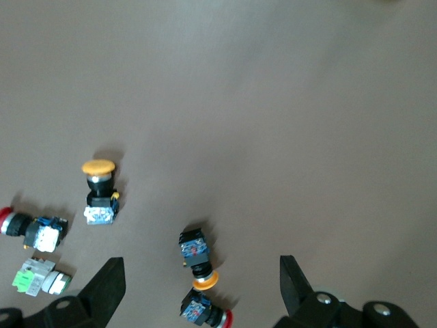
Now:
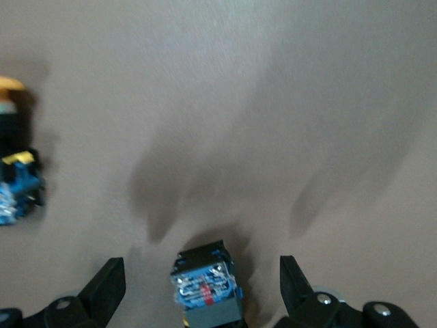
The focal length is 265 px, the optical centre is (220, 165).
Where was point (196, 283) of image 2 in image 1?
[189, 247]
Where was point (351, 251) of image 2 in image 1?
[259, 232]
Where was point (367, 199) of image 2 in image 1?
[266, 210]
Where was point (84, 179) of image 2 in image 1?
[137, 201]
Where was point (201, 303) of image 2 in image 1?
[191, 254]
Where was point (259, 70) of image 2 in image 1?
[218, 155]
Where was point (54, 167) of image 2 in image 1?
[123, 196]
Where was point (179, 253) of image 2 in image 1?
[181, 233]
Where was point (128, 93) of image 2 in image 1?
[158, 164]
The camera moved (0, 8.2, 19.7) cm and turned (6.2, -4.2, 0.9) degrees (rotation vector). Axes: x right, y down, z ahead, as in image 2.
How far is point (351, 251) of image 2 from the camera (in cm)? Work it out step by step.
In image 1: (259, 232)
Lens distortion: small
Corrected for the turn = (259, 232) rotated by (-6.2, 4.2, -0.9) degrees = (282, 264)
Disparity in x = 282 − 351 = -69 px
Pixels from centre = 282 − 220 = 62 px
Depth = (focal length × move right − pixels from centre × move ahead) / disparity = (265 × 0 − 62 × 19.7) / (-69) = (0 − 1221.4) / (-69) = -1221.4 / (-69) = 17.7 cm
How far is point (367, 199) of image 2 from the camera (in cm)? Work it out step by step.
In image 1: (266, 210)
Lens distortion: small
Corrected for the turn = (266, 210) rotated by (-6.2, 4.2, -0.9) degrees = (289, 240)
Disparity in x = 289 − 367 = -78 px
Pixels from centre = 289 − 220 = 69 px
Depth = (focal length × move right − pixels from centre × move ahead) / disparity = (265 × 0 − 69 × 19.7) / (-78) = (0 − 1359.3) / (-78) = -1359.3 / (-78) = 17.4 cm
